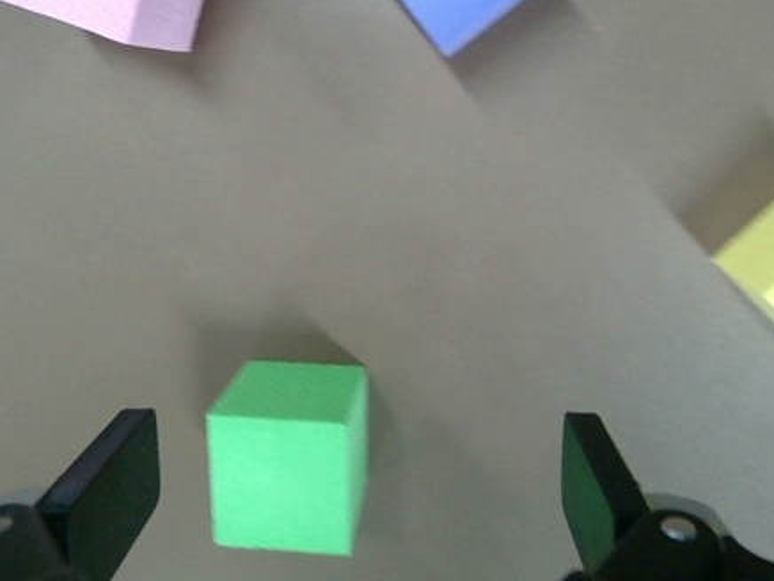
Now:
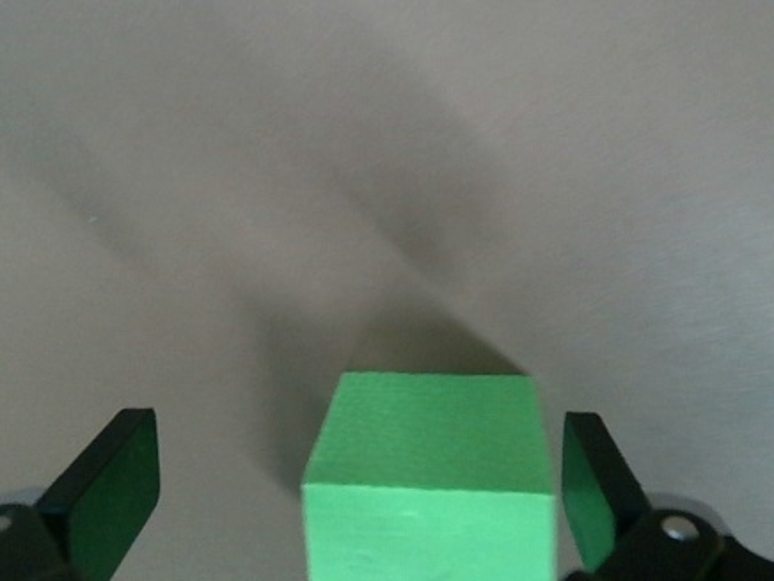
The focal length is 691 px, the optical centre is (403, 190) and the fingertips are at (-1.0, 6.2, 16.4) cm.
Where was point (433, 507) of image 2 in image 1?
[282, 432]
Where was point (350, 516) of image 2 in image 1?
[235, 436]
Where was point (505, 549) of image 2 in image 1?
[319, 457]
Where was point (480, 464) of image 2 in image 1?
[313, 409]
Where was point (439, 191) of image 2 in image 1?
[309, 248]
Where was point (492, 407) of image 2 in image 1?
[334, 382]
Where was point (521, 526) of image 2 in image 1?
[328, 443]
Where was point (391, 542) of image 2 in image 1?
[258, 452]
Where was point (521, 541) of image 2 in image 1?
[328, 452]
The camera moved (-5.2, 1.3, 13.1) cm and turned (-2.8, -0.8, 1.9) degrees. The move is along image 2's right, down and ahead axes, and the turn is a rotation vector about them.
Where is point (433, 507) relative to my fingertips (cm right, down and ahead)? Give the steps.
Same point in image 1: (282, 432)
Lens distortion: small
Corrected for the turn = (282, 432) rotated by (2.8, 0.8, -1.9) degrees = (301, 398)
Shift in x = 301 − 433 = -132 px
Pixels from centre = 301 − 403 = -102 px
Depth = (focal length × move right − pixels from centre × move ahead) / shift = (691 × (-5.2) − (-102) × 13.1) / (-132) = (-3593.2 − (-1336.2)) / (-132) = -2257 / (-132) = 17.1 cm
Right of the camera = (x − centre x) × depth / focal length = (433 − 403) × 17.1 / 691 = 0.7 cm
Down from the camera = (y − centre y) × depth / focal length = (507 − 190) × 17.1 / 691 = 7.8 cm
Offset = (right, down, depth) − fingertips = (0.7, 7.8, 17.1) − (-1.0, 6.2, 16.4) = (1.7, 1.6, 0.7) cm
Would the fingertips close on that exact spot? maybe
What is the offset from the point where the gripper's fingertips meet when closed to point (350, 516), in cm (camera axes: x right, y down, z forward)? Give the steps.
Same point in image 1: (235, 436)
Lens distortion: small
Corrected for the turn = (235, 436) rotated by (2.8, 0.8, -1.9) degrees = (255, 403)
Shift in y = 403 − 516 = -113 px
Pixels from centre = 403 − 190 = 213 px
Depth = (focal length × move down − pixels from centre × move ahead) / shift = (691 × 1.3 − 213 × 13.1) / (-113) = (898.3 − 2790.3) / (-113) = -1892 / (-113) = 16.7 cm
Right of the camera = (x − centre x) × depth / focal length = (350 − 403) × 16.7 / 691 = -1.3 cm
Down from the camera = (y − centre y) × depth / focal length = (516 − 190) × 16.7 / 691 = 7.9 cm
Offset = (right, down, depth) − fingertips = (-1.3, 7.9, 16.7) − (-1.0, 6.2, 16.4) = (-0.3, 1.7, 0.3) cm
Would the fingertips close on that exact spot? maybe
